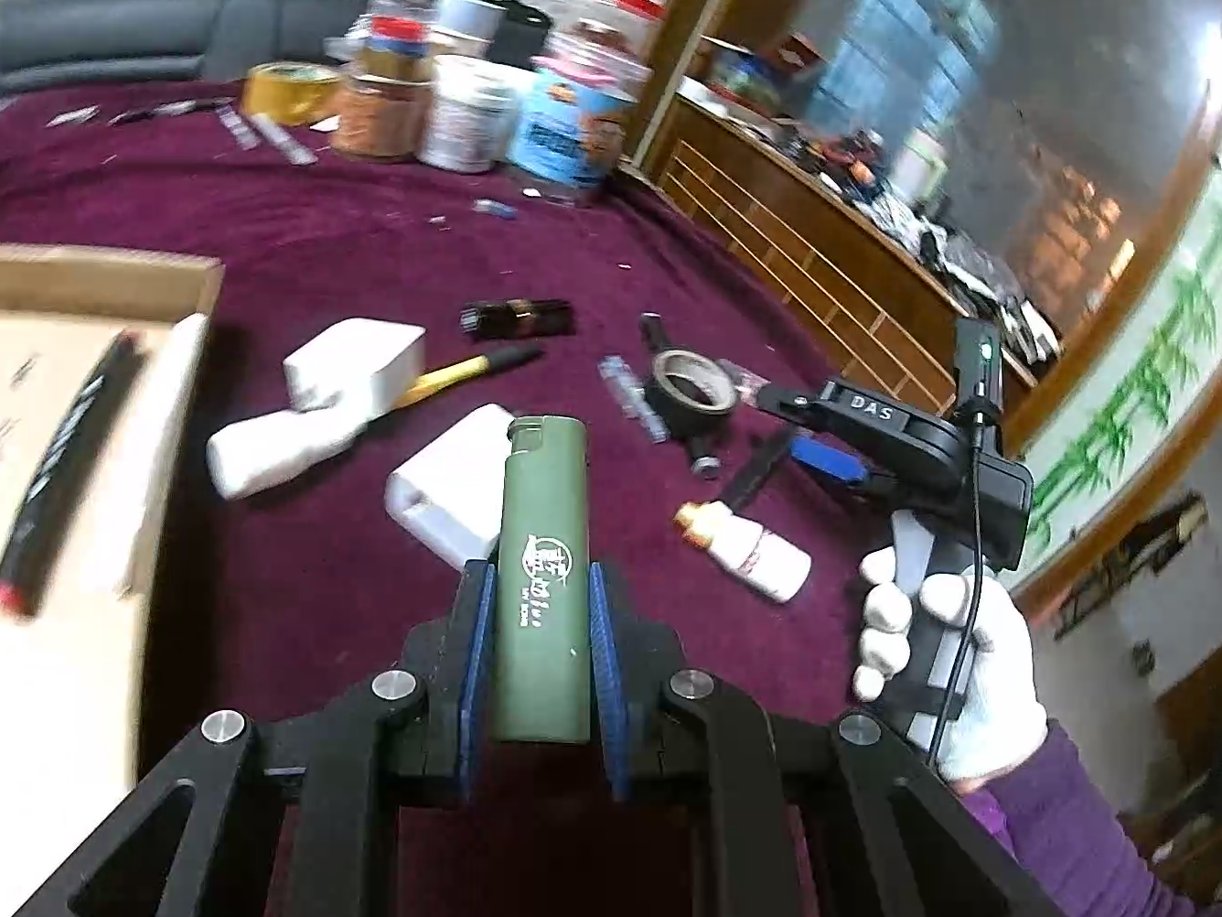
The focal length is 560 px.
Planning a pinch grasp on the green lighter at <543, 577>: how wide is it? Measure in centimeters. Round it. Around 2 centimeters across.
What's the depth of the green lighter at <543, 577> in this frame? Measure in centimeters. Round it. The depth is 11 centimeters.
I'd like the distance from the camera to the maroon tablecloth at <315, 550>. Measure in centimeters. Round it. Close to 19 centimeters.
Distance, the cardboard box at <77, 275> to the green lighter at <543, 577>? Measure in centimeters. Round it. Roughly 26 centimeters.
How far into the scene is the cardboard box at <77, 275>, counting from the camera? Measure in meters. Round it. About 0.20 meters from the camera.
